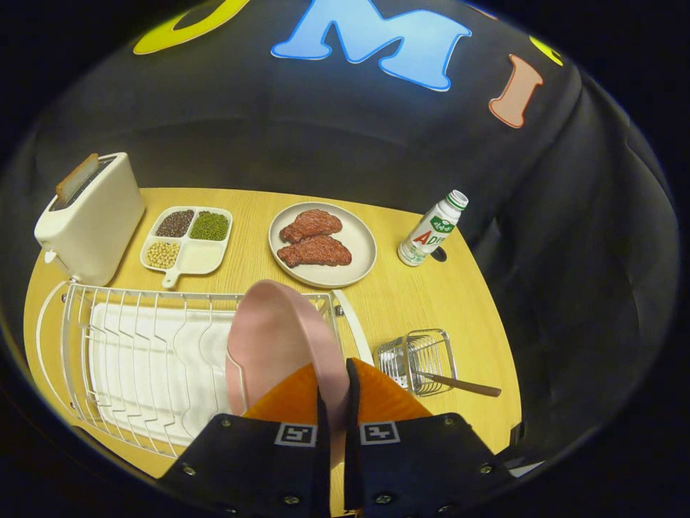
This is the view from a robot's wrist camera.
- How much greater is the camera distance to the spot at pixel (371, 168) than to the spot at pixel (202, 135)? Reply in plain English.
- Depth difference is 14.4 centimeters.
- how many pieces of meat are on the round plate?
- there are two pieces of meat on the plate.
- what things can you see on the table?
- toaster, divided dish, plate of meat, bottle, dish rack, wire basket, pink dish
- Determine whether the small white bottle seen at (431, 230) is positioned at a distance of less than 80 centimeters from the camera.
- yes
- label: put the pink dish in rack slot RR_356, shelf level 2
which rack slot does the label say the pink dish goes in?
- the label says it goes in rack slot RR_356.
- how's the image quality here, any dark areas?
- fairly clear, bright table, dark fisheye edges
